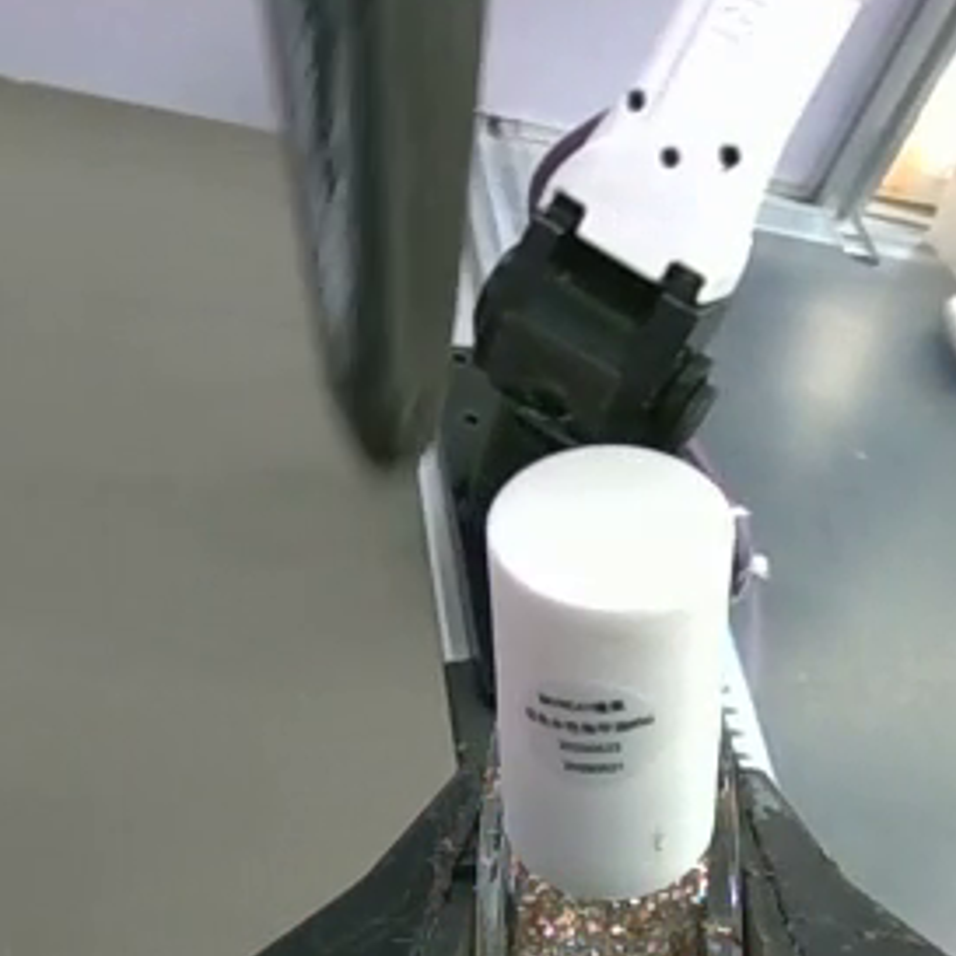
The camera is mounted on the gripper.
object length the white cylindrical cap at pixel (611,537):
0.03 meters.
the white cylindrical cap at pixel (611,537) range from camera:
0.08 meters.
